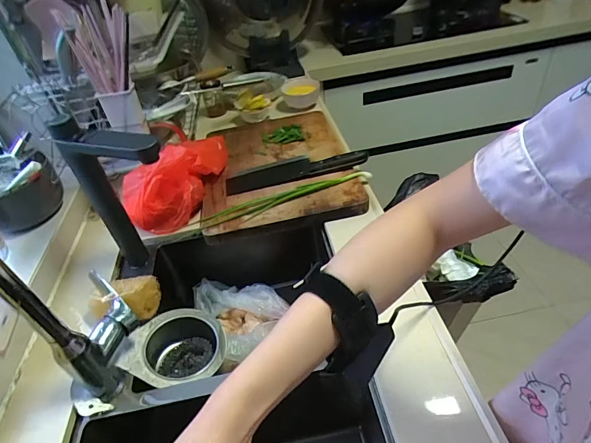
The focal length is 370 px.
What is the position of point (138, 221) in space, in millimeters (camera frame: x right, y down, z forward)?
(-297, -1, 700)

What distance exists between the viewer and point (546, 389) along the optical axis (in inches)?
13.58

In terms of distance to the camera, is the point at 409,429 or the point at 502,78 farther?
the point at 502,78

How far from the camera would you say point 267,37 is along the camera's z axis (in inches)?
51.19

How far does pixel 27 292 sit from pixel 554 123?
0.485 metres

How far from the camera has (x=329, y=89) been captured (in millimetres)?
1442

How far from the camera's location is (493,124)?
5.611 feet

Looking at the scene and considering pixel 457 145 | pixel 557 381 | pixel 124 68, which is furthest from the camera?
pixel 457 145

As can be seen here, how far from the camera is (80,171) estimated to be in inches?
21.58

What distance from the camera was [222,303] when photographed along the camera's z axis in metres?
0.752

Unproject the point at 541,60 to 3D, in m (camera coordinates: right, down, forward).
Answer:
(1.043, -0.681, 1.572)

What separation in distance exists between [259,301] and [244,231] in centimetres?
17.1

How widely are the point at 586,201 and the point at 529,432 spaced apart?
0.278 metres

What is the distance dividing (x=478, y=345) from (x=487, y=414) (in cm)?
111.6

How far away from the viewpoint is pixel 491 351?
1374 millimetres

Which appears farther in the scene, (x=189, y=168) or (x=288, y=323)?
(x=189, y=168)

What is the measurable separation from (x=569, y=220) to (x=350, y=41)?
5.323ft

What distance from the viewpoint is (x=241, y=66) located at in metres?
1.318

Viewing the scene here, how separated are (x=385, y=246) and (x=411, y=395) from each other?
0.808 feet

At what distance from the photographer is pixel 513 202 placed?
0.821ft

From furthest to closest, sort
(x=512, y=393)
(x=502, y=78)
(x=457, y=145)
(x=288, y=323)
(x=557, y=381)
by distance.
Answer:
1. (x=457, y=145)
2. (x=502, y=78)
3. (x=512, y=393)
4. (x=557, y=381)
5. (x=288, y=323)

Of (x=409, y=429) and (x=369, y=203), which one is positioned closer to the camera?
(x=409, y=429)

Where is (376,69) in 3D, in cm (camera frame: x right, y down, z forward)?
(30.8, -57.6, 140.8)
